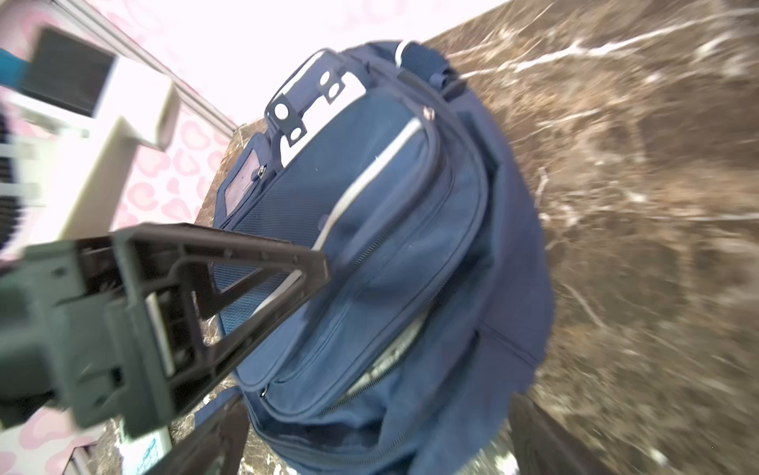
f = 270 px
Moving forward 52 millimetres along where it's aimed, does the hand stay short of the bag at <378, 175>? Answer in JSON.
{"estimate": true}
